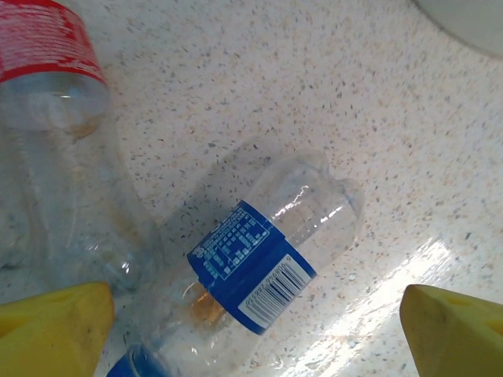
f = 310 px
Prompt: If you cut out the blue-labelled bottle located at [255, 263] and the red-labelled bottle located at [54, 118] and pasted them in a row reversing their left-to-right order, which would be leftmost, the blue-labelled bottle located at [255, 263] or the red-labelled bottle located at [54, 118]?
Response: the blue-labelled bottle

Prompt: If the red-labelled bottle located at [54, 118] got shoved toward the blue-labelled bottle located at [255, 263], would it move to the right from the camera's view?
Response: yes

